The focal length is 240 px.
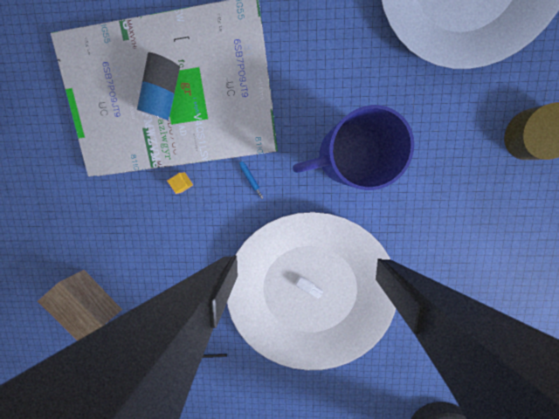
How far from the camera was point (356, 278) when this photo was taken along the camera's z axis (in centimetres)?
32.4

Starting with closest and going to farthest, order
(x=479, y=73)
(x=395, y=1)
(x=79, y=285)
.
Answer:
(x=395, y=1) → (x=479, y=73) → (x=79, y=285)

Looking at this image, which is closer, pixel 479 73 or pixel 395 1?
pixel 395 1

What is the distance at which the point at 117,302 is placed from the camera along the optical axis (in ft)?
1.160

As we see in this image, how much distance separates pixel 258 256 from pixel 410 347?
260mm

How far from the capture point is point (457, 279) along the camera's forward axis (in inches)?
12.68

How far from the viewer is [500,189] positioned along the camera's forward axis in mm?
299

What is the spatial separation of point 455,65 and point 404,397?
0.457 m

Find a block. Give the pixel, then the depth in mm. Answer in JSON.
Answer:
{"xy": [180, 182], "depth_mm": 298}

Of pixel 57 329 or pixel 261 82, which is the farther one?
pixel 57 329

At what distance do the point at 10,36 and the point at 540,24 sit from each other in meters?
0.617

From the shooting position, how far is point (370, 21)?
273 mm

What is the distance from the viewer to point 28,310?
1.193 ft

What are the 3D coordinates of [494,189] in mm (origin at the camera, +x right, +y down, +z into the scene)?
(273, -25, 299)

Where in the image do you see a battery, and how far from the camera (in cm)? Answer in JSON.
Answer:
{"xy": [158, 85], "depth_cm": 25.3}

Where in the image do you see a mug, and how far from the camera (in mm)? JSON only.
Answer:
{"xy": [365, 148], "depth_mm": 294}

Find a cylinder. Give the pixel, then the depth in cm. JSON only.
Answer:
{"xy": [534, 133], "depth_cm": 26.3}

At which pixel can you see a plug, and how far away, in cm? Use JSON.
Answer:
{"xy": [250, 178], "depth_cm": 30.3}

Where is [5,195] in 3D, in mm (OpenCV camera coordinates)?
(-386, -20, 332)

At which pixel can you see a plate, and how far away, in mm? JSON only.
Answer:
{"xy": [299, 313], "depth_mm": 338}

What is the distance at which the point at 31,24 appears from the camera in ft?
0.957

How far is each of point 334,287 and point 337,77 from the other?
0.893ft

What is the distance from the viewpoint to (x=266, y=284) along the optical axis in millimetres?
332
